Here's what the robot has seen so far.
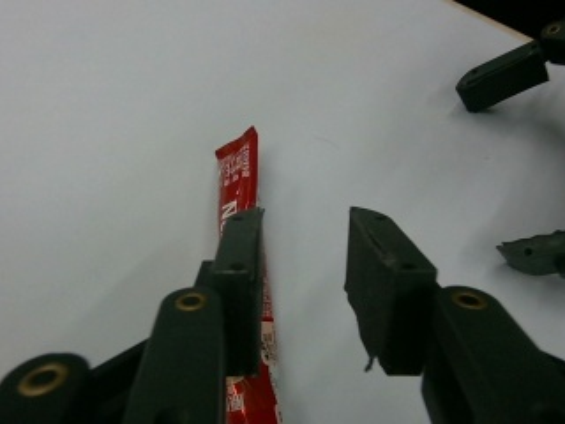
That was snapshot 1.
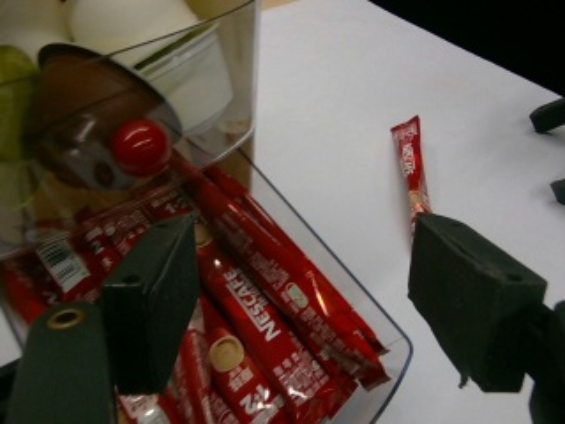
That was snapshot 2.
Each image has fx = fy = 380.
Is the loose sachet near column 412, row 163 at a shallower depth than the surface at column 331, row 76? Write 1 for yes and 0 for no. 1
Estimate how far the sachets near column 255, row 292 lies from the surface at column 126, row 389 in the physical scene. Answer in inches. 4.5 in
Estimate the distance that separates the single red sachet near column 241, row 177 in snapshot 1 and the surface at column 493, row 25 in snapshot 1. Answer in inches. 8.6 in
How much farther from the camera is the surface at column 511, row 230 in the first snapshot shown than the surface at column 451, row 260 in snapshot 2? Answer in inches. 3.9 in
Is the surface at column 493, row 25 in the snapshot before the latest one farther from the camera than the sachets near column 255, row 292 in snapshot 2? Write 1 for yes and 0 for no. 1
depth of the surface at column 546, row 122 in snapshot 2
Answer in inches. 14.0 in
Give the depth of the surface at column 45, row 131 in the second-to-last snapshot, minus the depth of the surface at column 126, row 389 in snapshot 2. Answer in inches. 4.6 in
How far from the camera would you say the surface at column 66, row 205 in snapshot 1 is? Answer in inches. 6.7 in
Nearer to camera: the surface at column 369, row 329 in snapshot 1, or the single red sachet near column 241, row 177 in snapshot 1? the surface at column 369, row 329 in snapshot 1
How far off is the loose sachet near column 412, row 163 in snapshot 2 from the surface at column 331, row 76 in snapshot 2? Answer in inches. 6.2 in
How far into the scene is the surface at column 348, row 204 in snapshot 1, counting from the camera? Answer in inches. 7.2 in
